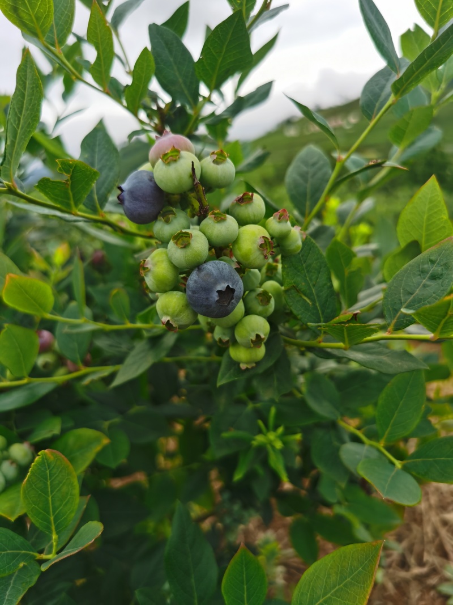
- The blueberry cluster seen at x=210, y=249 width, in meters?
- 0.045 meters
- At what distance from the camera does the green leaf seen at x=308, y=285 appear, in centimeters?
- 17.9 centimeters
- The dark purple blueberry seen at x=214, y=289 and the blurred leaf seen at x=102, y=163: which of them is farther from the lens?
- the blurred leaf
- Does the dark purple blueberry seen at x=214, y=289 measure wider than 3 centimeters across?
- no
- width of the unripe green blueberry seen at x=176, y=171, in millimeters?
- 13 millimeters
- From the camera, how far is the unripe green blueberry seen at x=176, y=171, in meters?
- 0.167 meters
